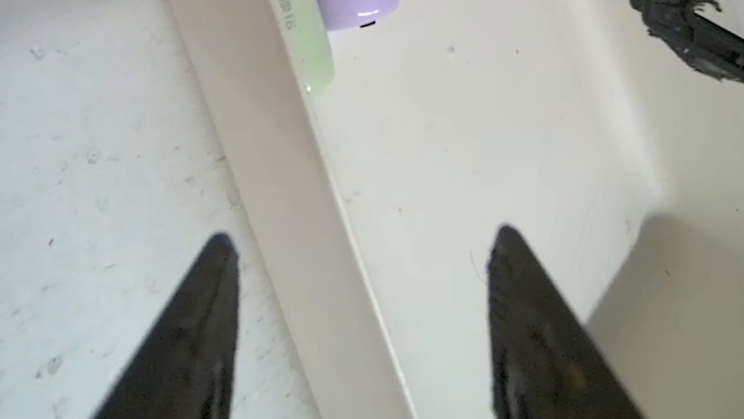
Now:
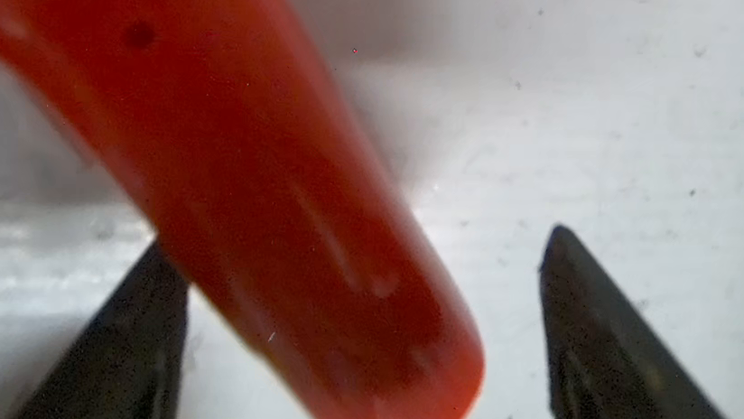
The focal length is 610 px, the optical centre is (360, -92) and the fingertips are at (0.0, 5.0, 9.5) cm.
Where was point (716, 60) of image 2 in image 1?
[9, 131]
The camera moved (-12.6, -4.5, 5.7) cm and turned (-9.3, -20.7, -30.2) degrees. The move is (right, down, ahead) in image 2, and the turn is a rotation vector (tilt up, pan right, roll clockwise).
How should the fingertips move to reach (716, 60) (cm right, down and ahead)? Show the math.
Same point in image 1: (9, 131)
Lens distortion: small
With the camera's turn undone = (9, 131) rotated by (9.3, 20.7, 30.2) degrees = (229, -115)
Shift in x = 229 − 716 = -487 px
Pixels from centre = 229 − 360 = -131 px
Depth = (focal length × move right − pixels from centre × move ahead) / shift = (610 × (-12.6) − (-131) × 5.7) / (-487) = (-7686 − (-746.7)) / (-487) = -6939.3 / (-487) = 14.2 cm
Right of the camera ≈ 8.3 cm
Down from the camera ≈ 3.4 cm
From the fingertips = (right, down, depth) − fingertips = (8.3, 3.4, 14.2) − (0.0, 5.0, 9.5) = (8.3, -1.6, 4.7) cm
Between the fingers? no
